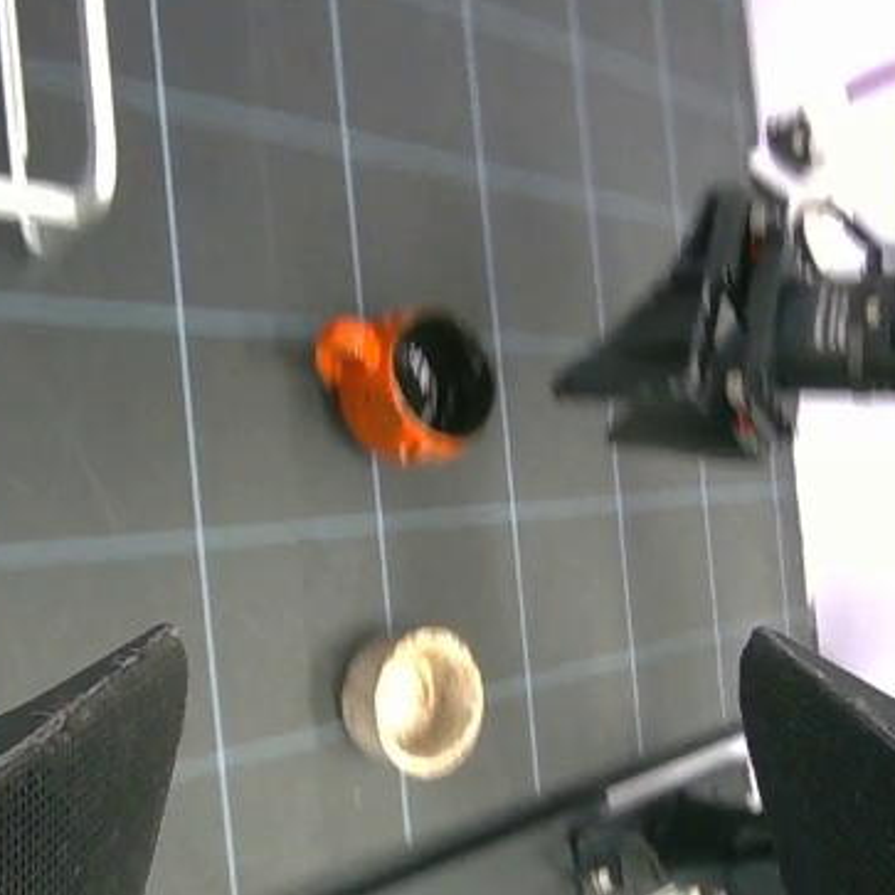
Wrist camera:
fingertip approach distance the orange-brown mug @ (412, 378): 32.5 cm.
left or right from the fingertips to the orange-brown mug @ (412, 378): Left.
